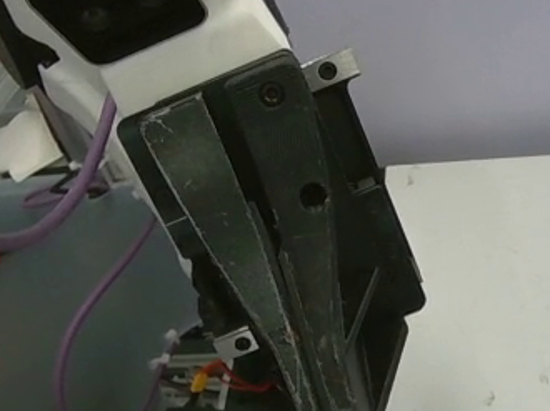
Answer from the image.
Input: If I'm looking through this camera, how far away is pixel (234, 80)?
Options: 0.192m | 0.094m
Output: 0.192m
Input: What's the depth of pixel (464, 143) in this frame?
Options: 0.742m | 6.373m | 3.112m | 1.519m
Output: 0.742m
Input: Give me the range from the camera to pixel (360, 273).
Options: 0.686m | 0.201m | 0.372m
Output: 0.201m
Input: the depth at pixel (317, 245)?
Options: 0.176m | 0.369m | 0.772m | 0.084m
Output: 0.176m
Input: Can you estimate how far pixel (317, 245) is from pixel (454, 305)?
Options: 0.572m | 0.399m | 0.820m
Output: 0.399m
